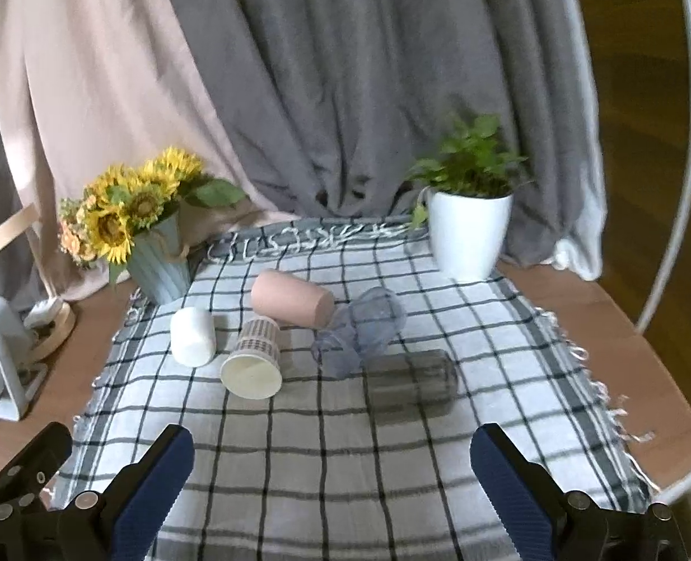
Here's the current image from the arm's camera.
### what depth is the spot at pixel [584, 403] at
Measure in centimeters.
32.5 cm

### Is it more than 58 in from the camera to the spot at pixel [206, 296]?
nope

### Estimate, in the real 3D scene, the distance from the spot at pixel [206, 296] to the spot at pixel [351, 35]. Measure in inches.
20.6 in

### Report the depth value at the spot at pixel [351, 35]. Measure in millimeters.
459 mm

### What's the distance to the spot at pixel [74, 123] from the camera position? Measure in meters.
0.470 m

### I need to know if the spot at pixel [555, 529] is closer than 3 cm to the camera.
nope

